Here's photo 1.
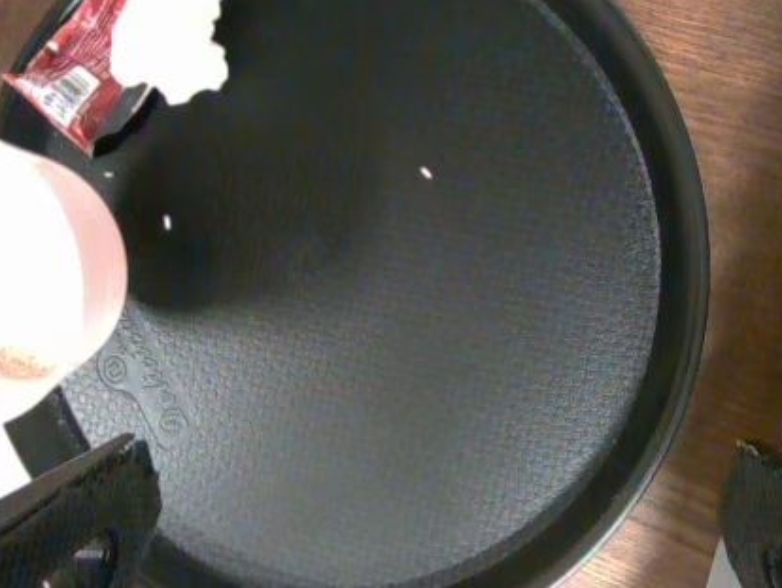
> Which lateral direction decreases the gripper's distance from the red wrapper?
left
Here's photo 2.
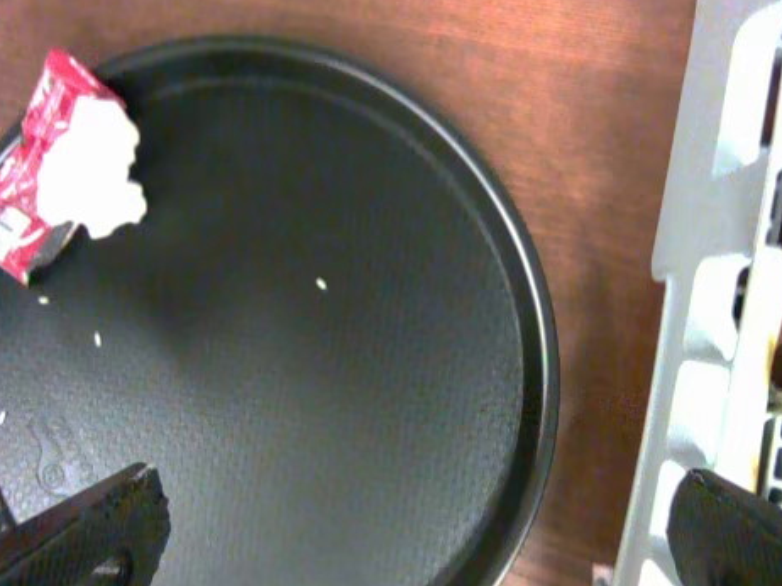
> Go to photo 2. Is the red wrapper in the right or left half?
left
